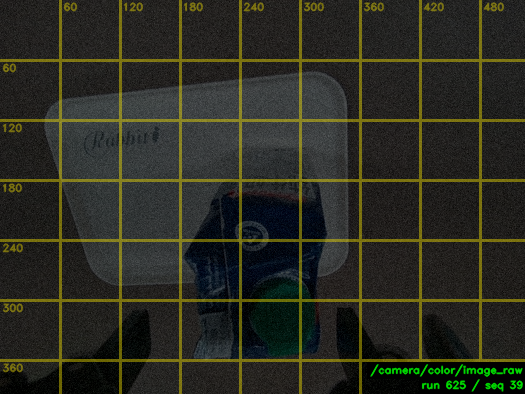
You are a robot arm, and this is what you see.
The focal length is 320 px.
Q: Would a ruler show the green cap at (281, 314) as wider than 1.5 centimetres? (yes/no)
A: yes
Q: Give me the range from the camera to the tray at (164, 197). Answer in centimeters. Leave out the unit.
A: 34.9
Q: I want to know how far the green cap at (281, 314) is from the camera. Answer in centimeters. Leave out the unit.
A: 14.2
